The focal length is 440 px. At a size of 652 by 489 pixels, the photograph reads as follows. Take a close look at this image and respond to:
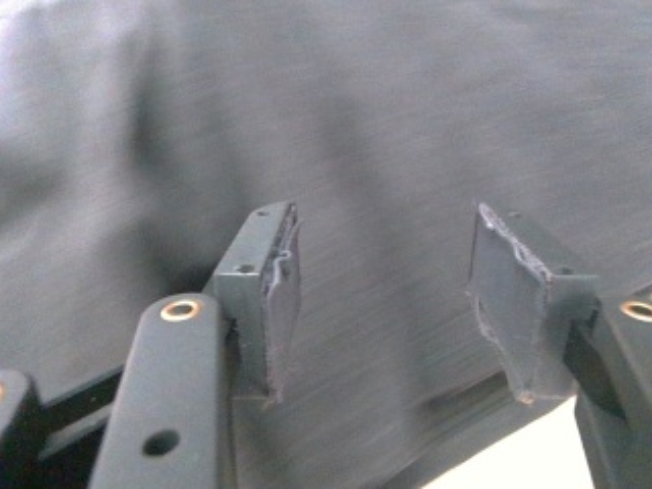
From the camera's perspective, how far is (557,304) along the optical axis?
0.07 metres

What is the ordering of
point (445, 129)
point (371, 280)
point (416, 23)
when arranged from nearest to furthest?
point (371, 280) < point (445, 129) < point (416, 23)

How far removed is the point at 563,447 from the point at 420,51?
7.57 inches

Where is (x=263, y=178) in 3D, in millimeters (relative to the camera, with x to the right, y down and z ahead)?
(-28, -31, 208)

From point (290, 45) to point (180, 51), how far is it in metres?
0.06

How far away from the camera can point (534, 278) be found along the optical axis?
0.259 feet

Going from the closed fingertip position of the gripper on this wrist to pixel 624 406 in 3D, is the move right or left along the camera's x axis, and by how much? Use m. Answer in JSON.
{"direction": "right", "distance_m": 0.024}

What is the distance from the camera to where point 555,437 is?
0.486 ft

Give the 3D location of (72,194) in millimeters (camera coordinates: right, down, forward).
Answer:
(-117, -23, 214)

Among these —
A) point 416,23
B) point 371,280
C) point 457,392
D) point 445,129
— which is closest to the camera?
point 457,392

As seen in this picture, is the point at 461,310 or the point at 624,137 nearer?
the point at 461,310

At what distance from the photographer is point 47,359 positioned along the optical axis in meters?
0.19

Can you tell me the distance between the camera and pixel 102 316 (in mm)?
190

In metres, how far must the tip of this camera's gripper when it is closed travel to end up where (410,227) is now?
0.08

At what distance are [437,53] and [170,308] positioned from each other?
203 mm

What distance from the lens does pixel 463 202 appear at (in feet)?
0.64

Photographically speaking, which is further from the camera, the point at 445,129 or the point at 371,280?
the point at 445,129

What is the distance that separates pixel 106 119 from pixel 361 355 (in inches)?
6.70

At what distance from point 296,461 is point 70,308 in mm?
114

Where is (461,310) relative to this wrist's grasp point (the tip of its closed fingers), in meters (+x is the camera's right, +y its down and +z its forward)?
(0.036, 0.025, 0.064)

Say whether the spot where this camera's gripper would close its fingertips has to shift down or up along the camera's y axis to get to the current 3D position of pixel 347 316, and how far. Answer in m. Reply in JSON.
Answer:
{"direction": "down", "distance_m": 0.027}

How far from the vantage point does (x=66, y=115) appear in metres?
0.23

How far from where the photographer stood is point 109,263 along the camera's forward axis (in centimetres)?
19.5

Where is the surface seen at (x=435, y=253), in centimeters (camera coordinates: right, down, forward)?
(4.7, 0.4, 18.7)

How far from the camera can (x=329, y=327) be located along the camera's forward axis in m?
0.17

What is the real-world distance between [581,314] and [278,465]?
0.12 meters
